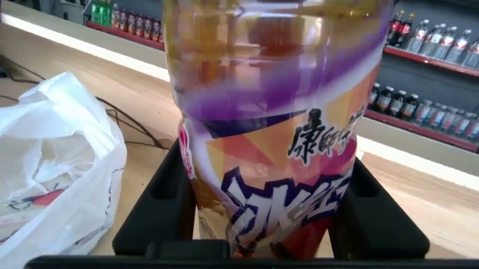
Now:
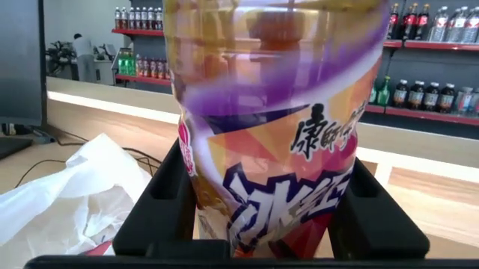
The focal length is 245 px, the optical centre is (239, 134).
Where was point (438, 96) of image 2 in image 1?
[402, 104]
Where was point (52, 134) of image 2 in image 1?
[4, 66]
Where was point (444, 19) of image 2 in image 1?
[424, 32]
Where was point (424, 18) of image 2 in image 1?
[407, 27]
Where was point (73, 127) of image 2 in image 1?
[30, 63]
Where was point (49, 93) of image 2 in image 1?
[3, 16]
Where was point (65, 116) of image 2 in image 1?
[22, 50]
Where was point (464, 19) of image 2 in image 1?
[440, 36]
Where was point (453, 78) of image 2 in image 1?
[418, 89]
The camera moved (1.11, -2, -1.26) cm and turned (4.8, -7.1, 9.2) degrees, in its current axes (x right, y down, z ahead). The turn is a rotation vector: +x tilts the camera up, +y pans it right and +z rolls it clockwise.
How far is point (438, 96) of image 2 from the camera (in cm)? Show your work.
Same point in image 1: (402, 104)
Lens distortion: small
With the camera's turn undone = (402, 104) rotated by (-4.8, 7.1, -9.2) degrees = (441, 92)
Parallax in y = 92 - 96 = -4 px, too small to triangulate
Estimated depth ≈ 137.7 cm
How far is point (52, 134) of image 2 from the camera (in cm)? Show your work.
Same point in image 1: (4, 66)
Lens distortion: small
With the camera's turn undone = (4, 66) rotated by (-4.8, 7.1, -9.2) degrees = (53, 125)
Parallax in y = 125 - 134 = -9 px, too small to triangulate
Estimated depth ≈ 70.4 cm
